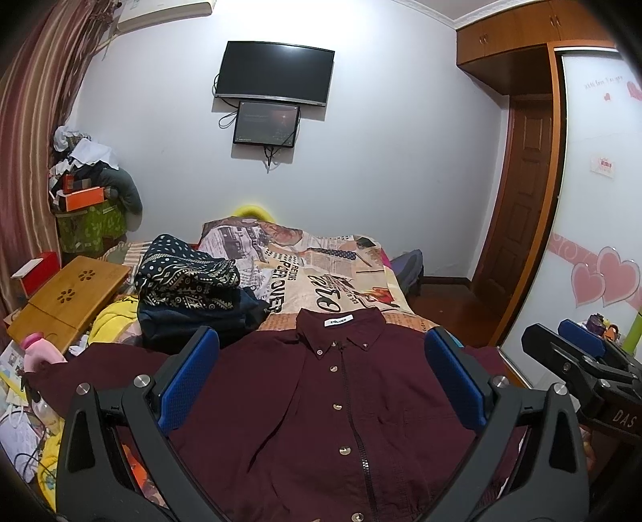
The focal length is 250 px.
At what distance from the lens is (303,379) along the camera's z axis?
359mm

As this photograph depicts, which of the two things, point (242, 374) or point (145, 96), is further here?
point (145, 96)

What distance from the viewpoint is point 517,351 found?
103.1 cm

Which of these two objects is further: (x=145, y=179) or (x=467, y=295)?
(x=467, y=295)

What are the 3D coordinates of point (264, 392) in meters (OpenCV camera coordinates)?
(-0.084, 0.195, 0.319)

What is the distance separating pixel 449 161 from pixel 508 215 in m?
0.73

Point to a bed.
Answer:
(345, 281)

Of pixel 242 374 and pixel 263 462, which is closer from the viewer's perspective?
pixel 263 462

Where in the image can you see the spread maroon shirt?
(361, 402)

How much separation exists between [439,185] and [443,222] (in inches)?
12.99

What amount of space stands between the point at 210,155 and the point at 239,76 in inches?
21.81

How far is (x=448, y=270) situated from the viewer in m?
2.15

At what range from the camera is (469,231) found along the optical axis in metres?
2.01

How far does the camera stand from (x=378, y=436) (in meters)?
0.24

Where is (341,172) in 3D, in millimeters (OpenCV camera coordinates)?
(136, -594, 1606)

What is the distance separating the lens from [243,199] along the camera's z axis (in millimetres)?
1559

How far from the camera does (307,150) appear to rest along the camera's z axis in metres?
1.50

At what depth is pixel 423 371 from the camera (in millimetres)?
346

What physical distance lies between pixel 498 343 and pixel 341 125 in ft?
5.67
